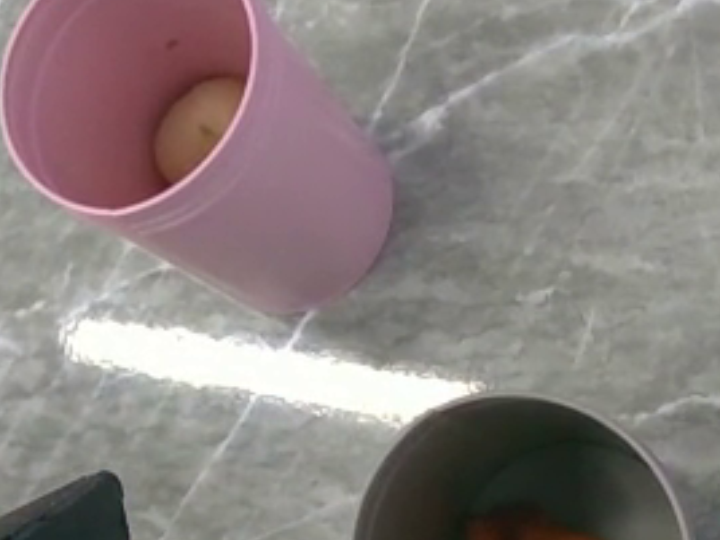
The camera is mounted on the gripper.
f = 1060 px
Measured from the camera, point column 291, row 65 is 405 millimeters away.
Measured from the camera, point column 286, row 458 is 499 millimeters away.
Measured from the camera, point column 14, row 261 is 576 millimeters away.
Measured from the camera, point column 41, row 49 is 424 millimeters away.
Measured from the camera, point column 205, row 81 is 494 millimeters away.
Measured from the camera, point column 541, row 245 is 487 millimeters away.
